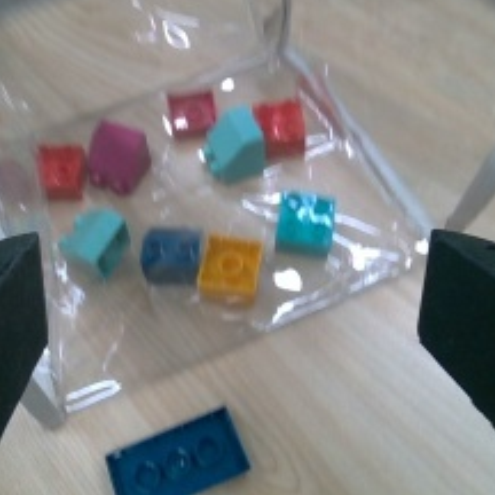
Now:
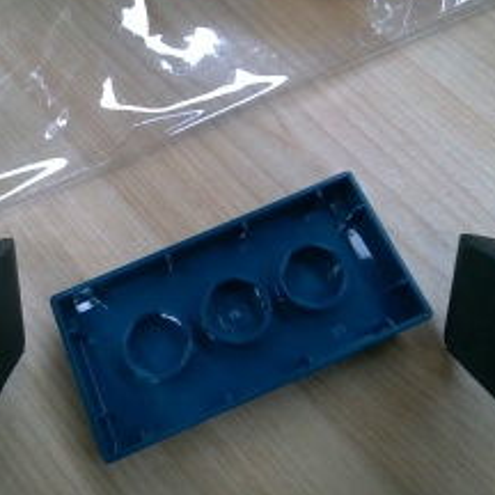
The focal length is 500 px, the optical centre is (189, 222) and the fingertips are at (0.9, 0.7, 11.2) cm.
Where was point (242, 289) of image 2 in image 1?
[180, 454]
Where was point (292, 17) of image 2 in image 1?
[215, 317]
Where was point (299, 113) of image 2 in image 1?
[213, 367]
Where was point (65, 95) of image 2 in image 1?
[110, 351]
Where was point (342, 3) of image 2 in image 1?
[240, 311]
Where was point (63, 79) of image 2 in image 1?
[108, 342]
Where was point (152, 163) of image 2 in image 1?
[148, 389]
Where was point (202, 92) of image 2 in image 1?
[171, 354]
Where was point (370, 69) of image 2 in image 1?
[248, 346]
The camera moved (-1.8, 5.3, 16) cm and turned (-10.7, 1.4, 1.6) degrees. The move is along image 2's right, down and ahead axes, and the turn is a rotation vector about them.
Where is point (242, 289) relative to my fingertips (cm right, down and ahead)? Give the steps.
In image 1: (180, 454)
Lens distortion: small
Without the rotation = (180, 454) rotated by (10.7, -1.4, -1.6) degrees = (174, 349)
Shift in x = 174 - 242 = -68 px
Pixels from centre = 174 - 189 = -15 px
Depth = (focal length * move right - pixels from centre * move ahead) / shift = (500 * (-1.8) - (-15) * 16) / (-68) = (-900 - (-240)) / (-68) = -660 / (-68) = 9.7 cm
Right of the camera = (x - centre x) * depth / focal length = (242 - 189) * 9.7 / 500 = 1.0 cm
Down from the camera = (y - centre y) * depth / focal length = (289 - 222) * 9.7 / 500 = 1.3 cm
From the fingertips = (right, down, depth) - fingertips = (1.0, 1.3, 9.7) - (0.9, 0.7, 11.2) = (0.1, 0.6, -1.5) cm
Between the fingers? yes
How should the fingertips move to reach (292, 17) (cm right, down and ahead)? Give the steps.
In image 1: (215, 317)
Lens distortion: small
Without the rotation = (215, 317) rotated by (10.7, -1.4, -1.6) degrees = (204, 222)
Shift in y = 222 - 17 = 205 px
Pixels from centre = 222 - 222 = 0 px
Depth = (focal length * move down - pixels from centre * move ahead) / shift = (500 * 5.3 - 0 * 16) / 205 = (2650 - 0) / 205 = 2650 / 205 = 12.9 cm
Right of the camera = (x - centre x) * depth / focal length = (292 - 189) * 12.9 / 500 = 2.7 cm
Down from the camera = (y - centre y) * depth / focal length = (17 - 222) * 12.9 / 500 = -5.3 cm
From the fingertips = (right, down, depth) - fingertips = (2.7, -5.3, 12.9) - (0.9, 0.7, 11.2) = (1.8, -6.0, 1.7) cm
Between the fingers? no
